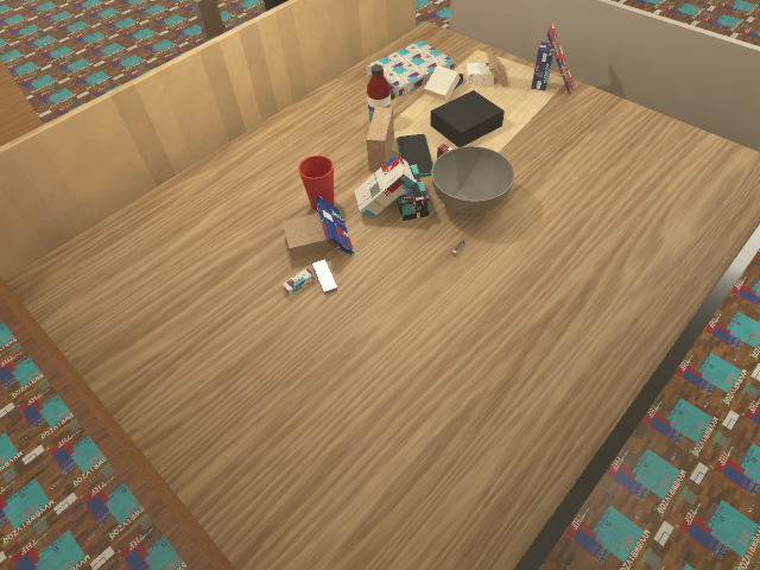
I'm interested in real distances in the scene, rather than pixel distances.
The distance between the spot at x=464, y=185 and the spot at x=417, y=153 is 17 centimetres.
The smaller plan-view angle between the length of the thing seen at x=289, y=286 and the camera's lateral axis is 41 degrees.
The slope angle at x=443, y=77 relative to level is 27 degrees.
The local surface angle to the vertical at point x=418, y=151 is 90 degrees.
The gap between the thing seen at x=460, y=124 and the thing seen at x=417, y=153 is 4 centimetres.
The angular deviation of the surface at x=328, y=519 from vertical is 90 degrees.
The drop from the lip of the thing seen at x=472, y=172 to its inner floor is 8 centimetres.
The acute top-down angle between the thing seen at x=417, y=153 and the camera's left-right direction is 84 degrees.
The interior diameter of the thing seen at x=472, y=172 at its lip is 18 centimetres.
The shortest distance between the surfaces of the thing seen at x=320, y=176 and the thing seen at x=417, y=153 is 19 centimetres.
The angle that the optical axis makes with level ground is 52 degrees.
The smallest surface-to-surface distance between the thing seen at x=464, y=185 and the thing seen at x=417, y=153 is 5 centimetres.
